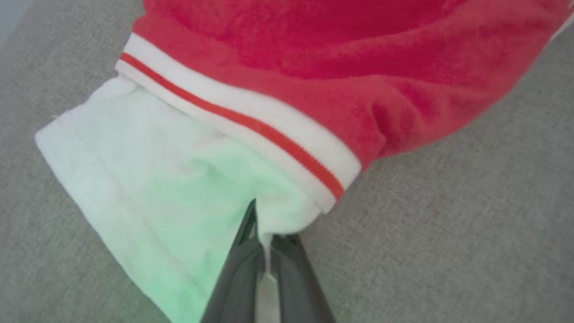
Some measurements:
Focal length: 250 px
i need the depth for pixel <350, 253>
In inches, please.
4.1 in
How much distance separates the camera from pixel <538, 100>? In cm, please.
11.3 cm
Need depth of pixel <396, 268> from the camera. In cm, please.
10.3 cm
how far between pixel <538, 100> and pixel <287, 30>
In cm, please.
11.5 cm
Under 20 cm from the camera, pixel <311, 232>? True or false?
True
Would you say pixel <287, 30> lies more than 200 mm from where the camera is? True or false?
False
